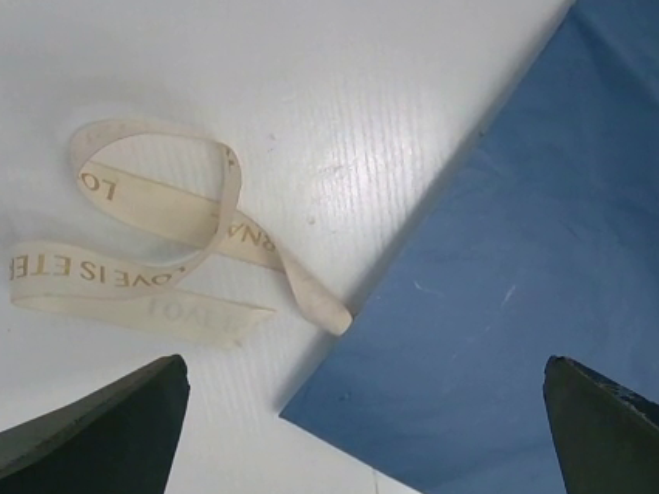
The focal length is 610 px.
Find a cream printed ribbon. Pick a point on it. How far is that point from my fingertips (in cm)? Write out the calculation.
Where the fingertips would meet: at (363, 371), depth: about 14.9 cm
Cream printed ribbon: at (65, 279), depth: about 25.9 cm
Forward = object depth - fingertip depth = 25.9 - 14.9 = 11.0 cm
Right of the fingertips: about -12.9 cm
Down from the fingertips: about -2.6 cm
Straight-line distance = sqrt(forward^2 + right^2 + down^2) = sqrt(11.0^2 + (-12.9)^2 + (-2.6)^2) = 17.2 cm
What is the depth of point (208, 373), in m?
0.318
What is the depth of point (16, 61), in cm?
26.5
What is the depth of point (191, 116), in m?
0.287
